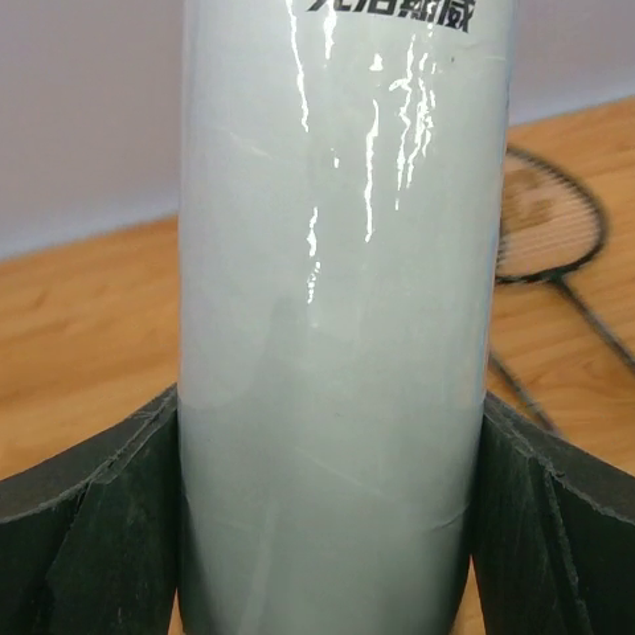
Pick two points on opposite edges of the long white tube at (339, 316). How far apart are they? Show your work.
True size ≈ 5.2 cm
Opposite edges: (181, 312), (486, 321)
Apparent size = √((486 - 181)² + (321 - 312)²) = 305 px
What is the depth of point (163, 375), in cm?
45.6
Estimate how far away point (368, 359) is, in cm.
8.7
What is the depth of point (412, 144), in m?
0.083
